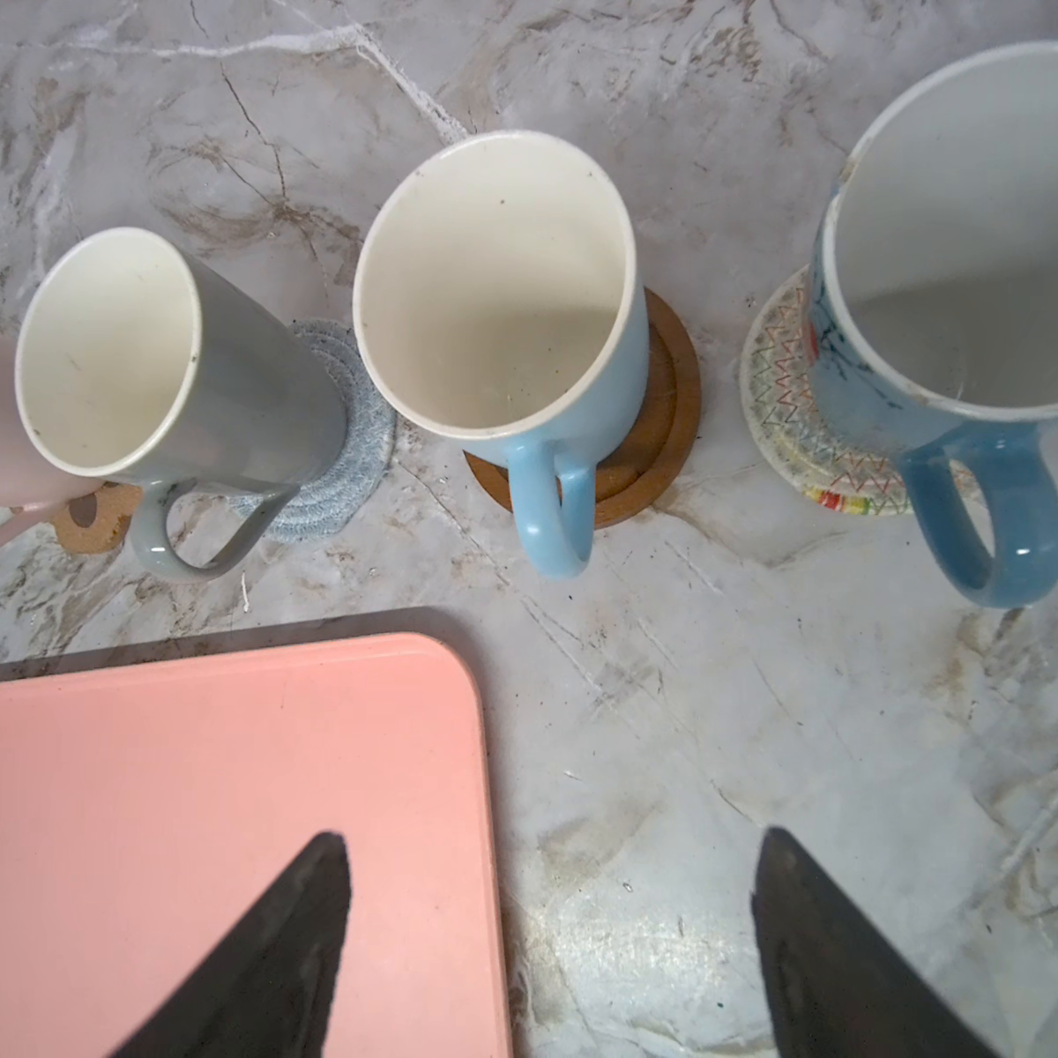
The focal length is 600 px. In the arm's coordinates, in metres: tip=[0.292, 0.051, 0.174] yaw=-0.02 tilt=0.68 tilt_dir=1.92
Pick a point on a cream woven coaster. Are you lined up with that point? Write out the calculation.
Cream woven coaster: pixel (781, 384)
Where the gripper would land if lowered vertically: (653, 717)
Offset right in the image: about 0.056 m
Offset up in the image: about 0.126 m
Image right, in the arm's axes = (cos(yaw), sin(yaw)) = (cos(-0.02), sin(-0.02)) = (1.000, -0.020)
Image up, in the arm's axes = (-sin(yaw), cos(yaw)) = (0.020, 1.000)
Move = offset right * image right + offset up * image up = 0.056 * (1.000, -0.020) + 0.126 * (0.020, 1.000) = (0.059, 0.125) m
Goal = tip + move = (0.292, 0.051) + (0.059, 0.125) = (0.351, 0.176) m
Distance to move = sqrt(0.059^2 + 0.125^2) = 0.138 m
Lined up (within 0.02 m)? 0.138 >= 0.02, so no
